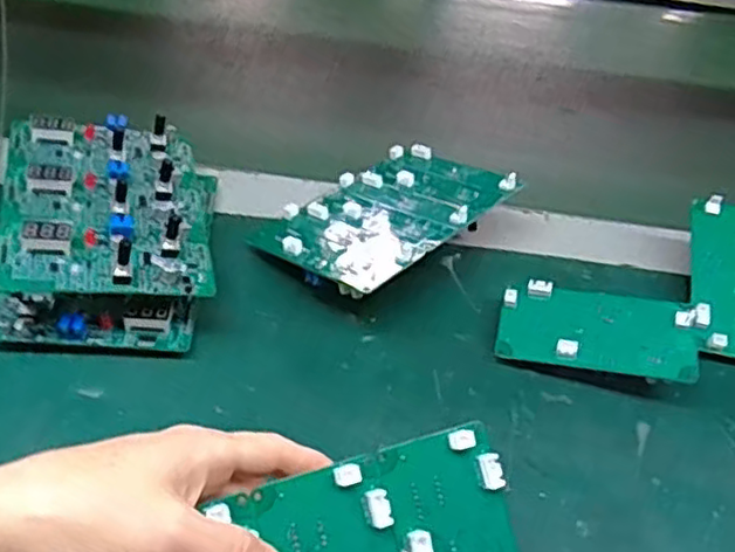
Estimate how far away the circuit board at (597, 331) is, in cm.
41.6
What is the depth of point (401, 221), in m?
0.458
